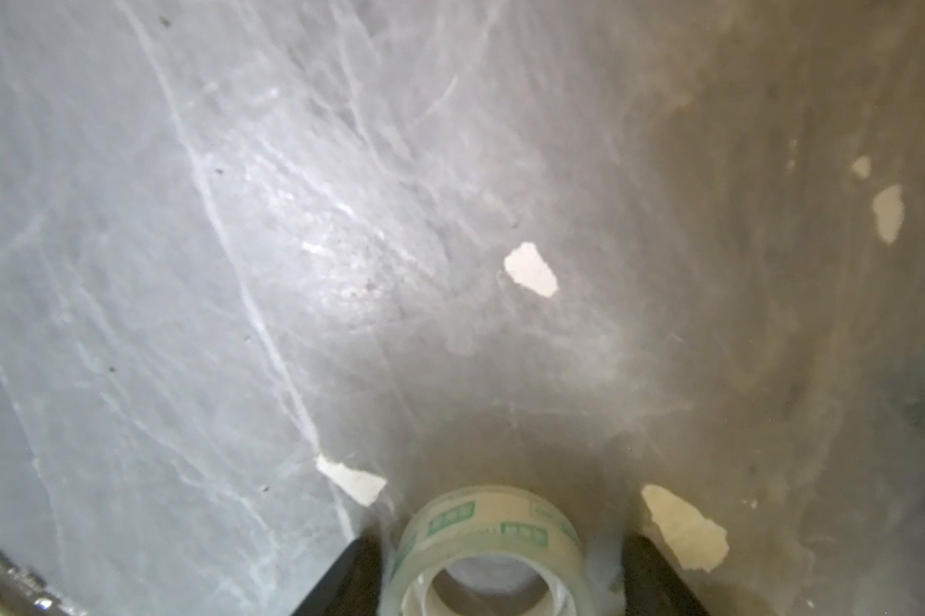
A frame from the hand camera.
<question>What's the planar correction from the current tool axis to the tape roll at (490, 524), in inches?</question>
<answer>left: 0.0, up: 0.7</answer>
